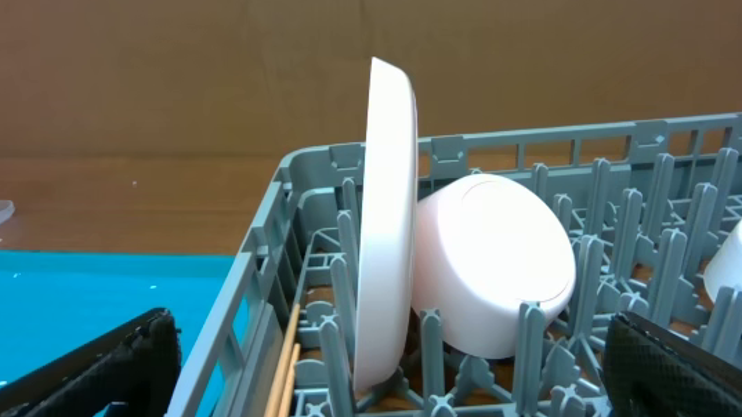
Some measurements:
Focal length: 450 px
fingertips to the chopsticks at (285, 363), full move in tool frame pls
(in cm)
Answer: 6.9 left, then 16.2 down, then 13.8 forward
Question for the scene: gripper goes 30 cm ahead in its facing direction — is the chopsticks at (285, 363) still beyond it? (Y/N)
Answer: N
